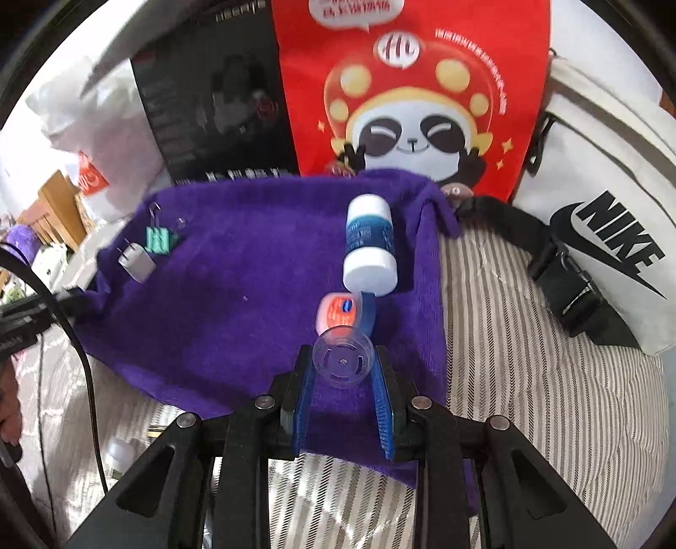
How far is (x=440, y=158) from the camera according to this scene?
203mm

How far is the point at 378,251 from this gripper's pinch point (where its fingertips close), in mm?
71

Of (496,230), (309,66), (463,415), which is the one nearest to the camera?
(463,415)

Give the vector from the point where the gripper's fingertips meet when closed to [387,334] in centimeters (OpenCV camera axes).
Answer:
(2.8, -0.5, 3.6)

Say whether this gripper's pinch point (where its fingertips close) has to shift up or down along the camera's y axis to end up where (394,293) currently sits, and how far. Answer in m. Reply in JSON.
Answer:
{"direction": "up", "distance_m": 0.032}

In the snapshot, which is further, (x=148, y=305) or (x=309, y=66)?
(x=148, y=305)

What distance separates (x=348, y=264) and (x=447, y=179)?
0.461 ft

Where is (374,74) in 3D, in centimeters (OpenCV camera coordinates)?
(2.5, -17.2, 15.7)

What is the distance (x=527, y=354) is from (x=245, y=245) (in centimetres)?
25.2

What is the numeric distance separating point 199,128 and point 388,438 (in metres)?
0.340

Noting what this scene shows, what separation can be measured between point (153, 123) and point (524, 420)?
48.8 cm

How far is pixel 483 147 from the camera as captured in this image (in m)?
0.183

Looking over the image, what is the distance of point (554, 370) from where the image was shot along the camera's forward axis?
5.48 inches

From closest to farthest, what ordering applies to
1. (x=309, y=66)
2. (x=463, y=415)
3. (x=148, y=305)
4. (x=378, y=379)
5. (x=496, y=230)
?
(x=378, y=379)
(x=463, y=415)
(x=309, y=66)
(x=148, y=305)
(x=496, y=230)

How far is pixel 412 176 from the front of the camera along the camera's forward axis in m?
0.202

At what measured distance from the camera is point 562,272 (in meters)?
0.151

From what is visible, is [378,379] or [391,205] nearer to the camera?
[378,379]

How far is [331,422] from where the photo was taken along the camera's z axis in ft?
0.439

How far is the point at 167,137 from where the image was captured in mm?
240

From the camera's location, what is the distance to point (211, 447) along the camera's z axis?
0.062 meters

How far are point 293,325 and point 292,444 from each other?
0.114 metres

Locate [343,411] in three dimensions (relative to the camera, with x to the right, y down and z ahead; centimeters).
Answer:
(0.0, 7.2, 13.8)

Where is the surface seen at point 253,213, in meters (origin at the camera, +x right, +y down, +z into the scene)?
(-0.092, -0.074, 0.246)

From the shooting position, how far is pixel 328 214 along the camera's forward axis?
23.3 centimetres

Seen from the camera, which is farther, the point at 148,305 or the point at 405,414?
the point at 148,305

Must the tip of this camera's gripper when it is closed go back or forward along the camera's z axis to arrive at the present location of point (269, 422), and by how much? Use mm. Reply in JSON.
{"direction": "back", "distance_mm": 59}
